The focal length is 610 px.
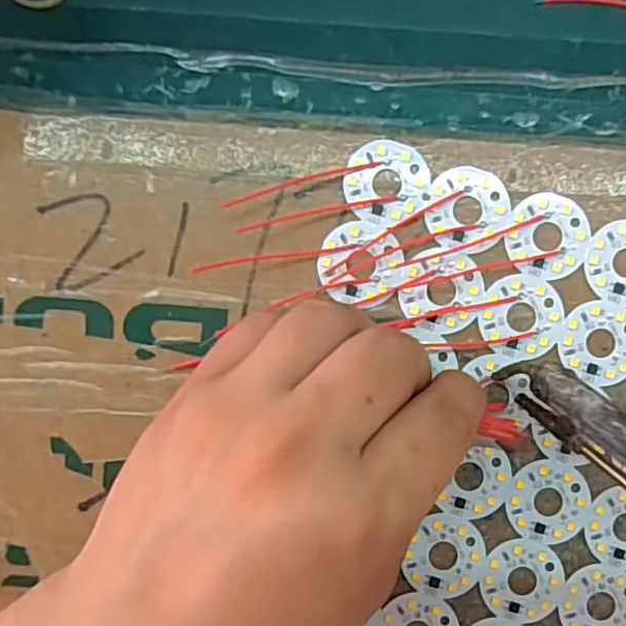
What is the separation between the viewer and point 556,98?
0.225m

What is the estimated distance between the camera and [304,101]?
0.792ft

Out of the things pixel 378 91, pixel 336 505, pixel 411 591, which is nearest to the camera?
pixel 336 505

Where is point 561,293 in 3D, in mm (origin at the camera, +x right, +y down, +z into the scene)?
(91, -7, 214)

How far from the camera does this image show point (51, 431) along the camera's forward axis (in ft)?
0.796

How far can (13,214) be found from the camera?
0.252 m

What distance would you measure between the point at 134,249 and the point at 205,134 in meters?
0.049

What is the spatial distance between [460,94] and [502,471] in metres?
0.140

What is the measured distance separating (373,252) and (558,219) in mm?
68

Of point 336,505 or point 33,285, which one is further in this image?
point 33,285

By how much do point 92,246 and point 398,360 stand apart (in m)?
0.133

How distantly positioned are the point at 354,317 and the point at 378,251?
0.053 metres

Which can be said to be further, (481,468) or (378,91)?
(378,91)

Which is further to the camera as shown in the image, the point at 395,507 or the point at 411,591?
the point at 411,591

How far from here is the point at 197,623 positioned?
14.2 cm

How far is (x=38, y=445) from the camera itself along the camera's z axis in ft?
0.794

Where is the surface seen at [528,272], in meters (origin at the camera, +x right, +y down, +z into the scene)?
(0.079, -0.015, 0.216)

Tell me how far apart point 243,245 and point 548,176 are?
0.375 feet

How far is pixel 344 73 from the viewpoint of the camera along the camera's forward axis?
0.240m

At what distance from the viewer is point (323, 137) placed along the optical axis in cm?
23.6

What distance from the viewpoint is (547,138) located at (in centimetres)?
22.3

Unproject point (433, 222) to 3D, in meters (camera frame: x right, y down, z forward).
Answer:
(0.045, -0.032, 0.224)

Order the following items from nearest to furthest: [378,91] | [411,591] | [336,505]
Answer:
[336,505]
[411,591]
[378,91]
